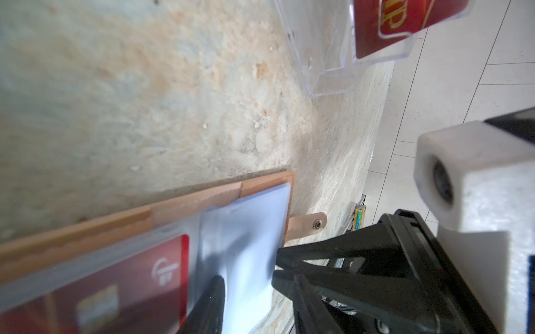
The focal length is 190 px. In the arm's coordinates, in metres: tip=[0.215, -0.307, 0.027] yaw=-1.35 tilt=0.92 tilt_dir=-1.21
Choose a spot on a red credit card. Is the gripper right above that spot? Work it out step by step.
Red credit card: pixel (129, 298)
Spot straight below the gripper: (231, 268)
Gap right in the image ≈ -0.045 m
Gap up in the image ≈ 0.023 m (as if seen from straight overhead; perspective puts the point's pixel below the landing spot)
Image right, in the arm's axes = (cos(yaw), sin(yaw)) = (cos(-1.35), sin(-1.35)) = (0.219, -0.976)
Image up, in the arm's axes = (-sin(yaw), cos(yaw)) = (0.976, 0.219)
Move = gap right · image right + gap up · image up = -0.045 · (0.219, -0.976) + 0.023 · (0.976, 0.219) = (0.013, 0.049) m
Target = tip + move = (0.215, -0.307) + (0.013, 0.049) = (0.228, -0.258) m
Distance to move = √(0.013² + 0.049²) = 0.051 m
Lined up (within 0.02 m)? 0.051 ≥ 0.02, so no
